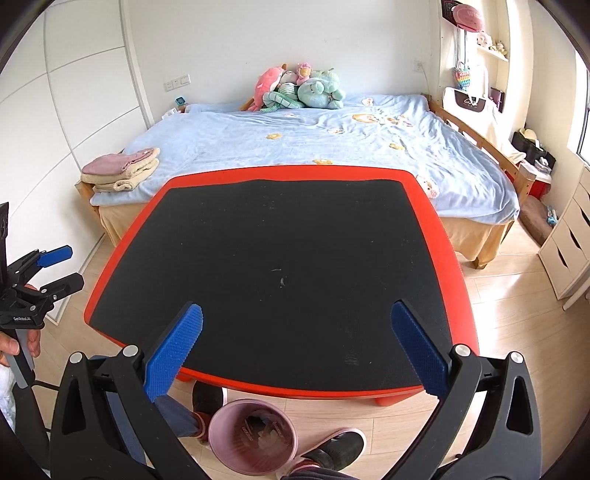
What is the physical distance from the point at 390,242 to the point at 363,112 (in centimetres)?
109.0

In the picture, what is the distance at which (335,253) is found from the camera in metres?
0.371

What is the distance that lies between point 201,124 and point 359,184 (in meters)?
1.088

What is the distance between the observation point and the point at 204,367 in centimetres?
25.4

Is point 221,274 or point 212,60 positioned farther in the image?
point 212,60

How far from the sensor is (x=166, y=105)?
58.34 inches

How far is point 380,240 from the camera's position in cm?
38.1

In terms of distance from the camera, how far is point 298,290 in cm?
33.0

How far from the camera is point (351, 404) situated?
54.9cm

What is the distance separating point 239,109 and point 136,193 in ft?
3.339

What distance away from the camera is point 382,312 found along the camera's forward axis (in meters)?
0.288

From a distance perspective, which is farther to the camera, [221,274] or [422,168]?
[422,168]

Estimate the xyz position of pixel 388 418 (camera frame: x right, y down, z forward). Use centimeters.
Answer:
(28.8, 54.9, 49.2)

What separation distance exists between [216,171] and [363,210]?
1.424 feet

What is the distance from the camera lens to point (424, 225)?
0.393 m

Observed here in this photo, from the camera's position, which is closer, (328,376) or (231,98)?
(328,376)

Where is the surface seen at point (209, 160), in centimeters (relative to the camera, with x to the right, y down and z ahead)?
(-34.0, -31.4, 82.7)

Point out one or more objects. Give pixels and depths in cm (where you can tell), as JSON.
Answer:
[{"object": "pink ribbed trash bin", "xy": [254, 436]}, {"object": "red table", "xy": [455, 281], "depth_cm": 30.0}, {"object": "bed", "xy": [313, 148], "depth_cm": 80.0}]
